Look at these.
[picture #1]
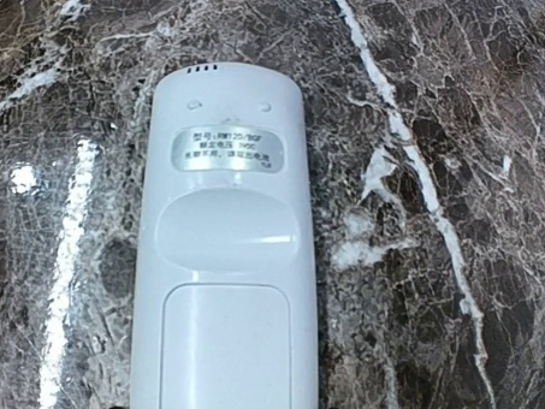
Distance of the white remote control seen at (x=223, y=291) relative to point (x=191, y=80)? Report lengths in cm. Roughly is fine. 6 centimetres
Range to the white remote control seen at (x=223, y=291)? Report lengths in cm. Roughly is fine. 9 centimetres
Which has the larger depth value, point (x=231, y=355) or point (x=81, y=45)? Point (x=81, y=45)
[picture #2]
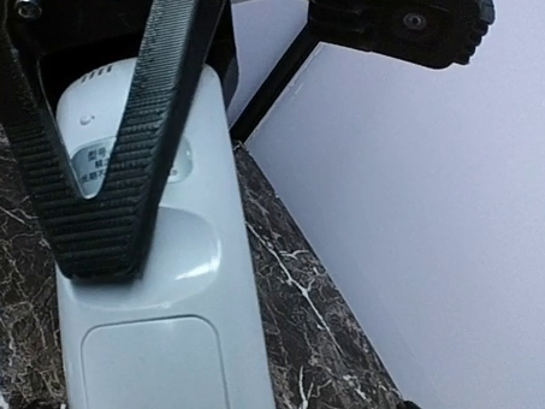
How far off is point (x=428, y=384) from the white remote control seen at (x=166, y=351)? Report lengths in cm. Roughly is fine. 57 centimetres
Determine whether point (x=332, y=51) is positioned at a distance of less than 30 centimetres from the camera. No
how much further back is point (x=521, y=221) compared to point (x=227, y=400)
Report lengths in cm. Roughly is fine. 42 centimetres
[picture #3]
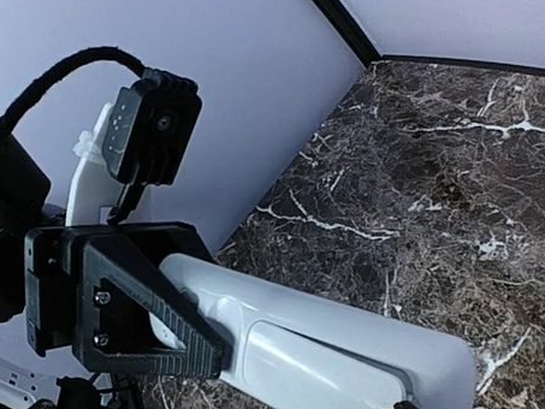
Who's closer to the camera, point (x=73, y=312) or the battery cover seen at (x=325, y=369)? The battery cover seen at (x=325, y=369)
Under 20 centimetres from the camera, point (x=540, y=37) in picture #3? No
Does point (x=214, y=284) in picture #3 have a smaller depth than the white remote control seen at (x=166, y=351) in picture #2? No
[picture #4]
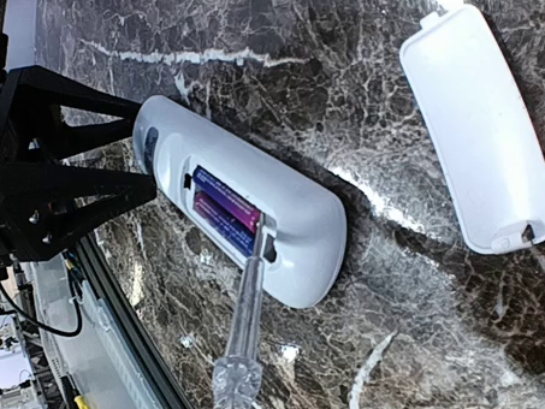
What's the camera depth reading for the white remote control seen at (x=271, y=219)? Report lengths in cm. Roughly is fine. 14 centimetres
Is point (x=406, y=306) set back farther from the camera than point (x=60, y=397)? No
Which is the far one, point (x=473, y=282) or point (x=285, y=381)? Point (x=285, y=381)
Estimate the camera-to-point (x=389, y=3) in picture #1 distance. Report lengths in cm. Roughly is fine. 16 centimetres
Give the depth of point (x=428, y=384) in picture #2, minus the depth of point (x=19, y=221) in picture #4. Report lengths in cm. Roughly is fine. 37 centimetres
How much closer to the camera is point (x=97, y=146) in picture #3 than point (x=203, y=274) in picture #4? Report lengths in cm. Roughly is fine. 3 centimetres
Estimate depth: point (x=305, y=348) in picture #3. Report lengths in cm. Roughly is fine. 12 centimetres
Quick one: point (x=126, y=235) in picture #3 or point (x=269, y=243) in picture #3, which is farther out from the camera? Point (x=269, y=243) in picture #3
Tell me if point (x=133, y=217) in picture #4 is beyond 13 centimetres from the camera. Yes
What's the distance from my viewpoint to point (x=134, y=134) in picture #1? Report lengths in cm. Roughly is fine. 12 centimetres
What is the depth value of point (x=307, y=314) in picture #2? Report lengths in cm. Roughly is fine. 53 centimetres
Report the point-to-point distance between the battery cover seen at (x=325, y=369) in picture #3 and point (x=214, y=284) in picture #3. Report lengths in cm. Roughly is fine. 6 centimetres
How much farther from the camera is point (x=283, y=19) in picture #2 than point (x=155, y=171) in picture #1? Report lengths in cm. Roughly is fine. 61 centimetres
